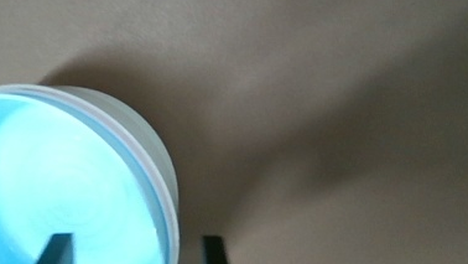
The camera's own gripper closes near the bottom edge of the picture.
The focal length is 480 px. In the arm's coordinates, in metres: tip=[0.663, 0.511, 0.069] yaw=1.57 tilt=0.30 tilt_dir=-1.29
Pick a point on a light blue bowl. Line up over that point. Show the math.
Light blue bowl: pixel (14, 165)
Going straight down, the gripper lands at: (162, 225)
Offset right in the image ≈ -0.086 m
Offset up in the image ≈ 0.006 m
Image right, in the arm's axes = (cos(yaw), sin(yaw)) = (cos(1.57), sin(1.57)) = (0.001, 1.000)
Image up, in the arm's axes = (-sin(yaw), cos(yaw)) = (-1.000, 0.001)
Move = offset right × image right + offset up × image up = -0.086 × (0.001, 1.000) + 0.006 × (-1.000, 0.001) = (-0.006, -0.086) m
New position = tip + move = (0.663, 0.511) + (-0.006, -0.086) = (0.657, 0.425) m
Distance to move = √((-0.006)² + (-0.086)²) = 0.086 m
Already lined up (within 0.02 m)? 0.086 ≥ 0.02, so no
